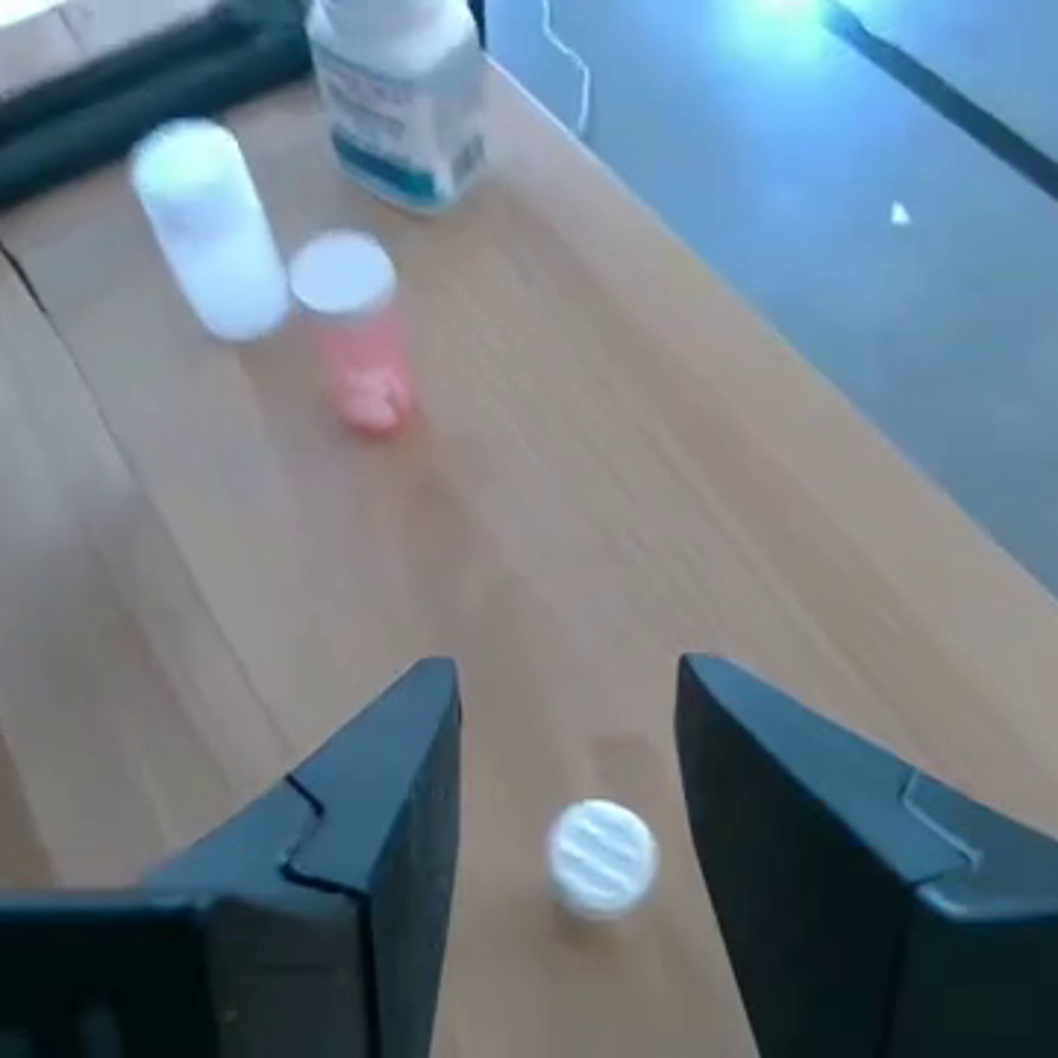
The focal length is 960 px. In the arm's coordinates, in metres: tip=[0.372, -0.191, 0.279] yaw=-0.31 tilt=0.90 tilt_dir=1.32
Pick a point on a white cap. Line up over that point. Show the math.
White cap: at (601, 841)
Going straight down, the gripper lands at: (582, 833)
Error right in the picture: about 0.003 m
Error up in the picture: about -0.001 m
Picture right, in the arm's axes = (cos(yaw), sin(yaw)) = (cos(-0.31), sin(-0.31)) = (0.952, -0.305)
Picture up, in the arm's axes = (-sin(yaw), cos(yaw)) = (0.305, 0.952)
Move = error right * picture right + error up * picture up = 0.003 * (0.952, -0.305) + (-0.001) * (0.305, 0.952) = (0.003, -0.002) m
New position = tip + move = (0.372, -0.191) + (0.003, -0.002) = (0.375, -0.193) m
Distance to move = sqrt(0.003^2 + (-0.002)^2) = 0.004 m
Lined up already (within 0.02 m)? 0.004 < 0.02, so yes
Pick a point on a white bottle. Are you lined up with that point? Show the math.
White bottle: at (195, 189)
Going straight down, the gripper lands at: (582, 833)
Error right in the picture: about -0.102 m
Error up in the picture: about 0.180 m
Picture right, in the arm's axes = (cos(yaw), sin(yaw)) = (cos(-0.31), sin(-0.31)) = (0.952, -0.305)
Picture up, in the arm's axes = (-sin(yaw), cos(yaw)) = (0.305, 0.952)
Move = error right * picture right + error up * picture up = -0.102 * (0.952, -0.305) + 0.180 * (0.305, 0.952) = (-0.042, 0.202) m
New position = tip + move = (0.372, -0.191) + (-0.042, 0.202) = (0.330, 0.011) m
Distance to move = sqrt((-0.042)^2 + 0.202^2) = 0.206 m
Lined up (within 0.02 m)? 0.206 >= 0.02, so no
